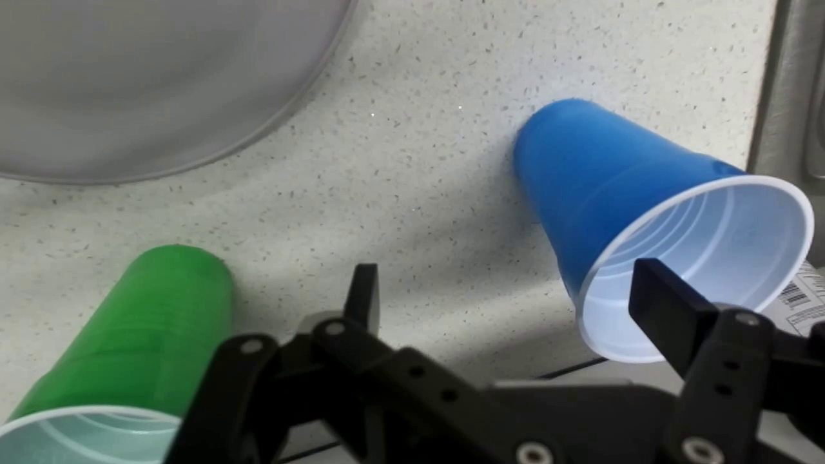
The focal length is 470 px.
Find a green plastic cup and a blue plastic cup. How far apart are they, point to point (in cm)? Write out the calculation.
Green plastic cup: at (127, 390), depth ≈ 17.1 cm
Blue plastic cup: at (637, 198), depth ≈ 16.2 cm
Offset in the image plane ≈ 19.4 cm
Depth offset = 17.1 − 16.2 = 0.9 cm
Total distance = √(offset in the image plane² + depth offset²) = √(19.4² + 0.9²) = 19.4 cm
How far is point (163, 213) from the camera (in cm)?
25.4
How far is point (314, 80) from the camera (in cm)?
21.2
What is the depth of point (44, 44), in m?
0.198
